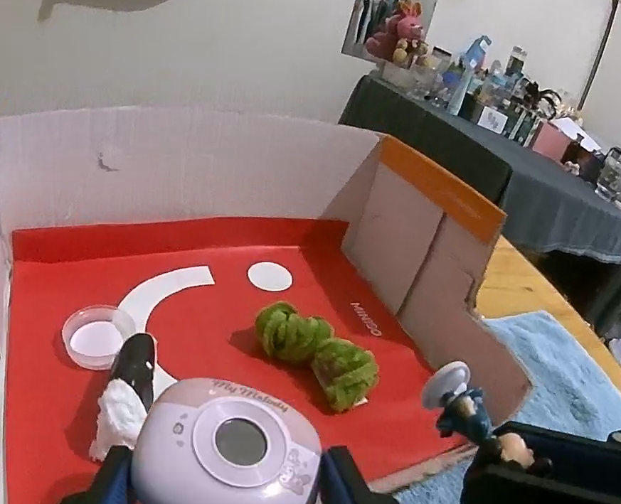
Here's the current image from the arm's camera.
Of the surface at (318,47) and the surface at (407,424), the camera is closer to the surface at (407,424).
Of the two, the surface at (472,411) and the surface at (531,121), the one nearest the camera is the surface at (472,411).
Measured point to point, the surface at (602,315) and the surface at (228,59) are 170.5 centimetres apart.
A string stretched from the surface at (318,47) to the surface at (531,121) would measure 74.8 centimetres.
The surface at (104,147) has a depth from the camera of 24.6 centimetres.
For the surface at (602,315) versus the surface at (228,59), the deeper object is the surface at (602,315).
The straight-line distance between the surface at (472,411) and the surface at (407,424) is 11.2 centimetres.
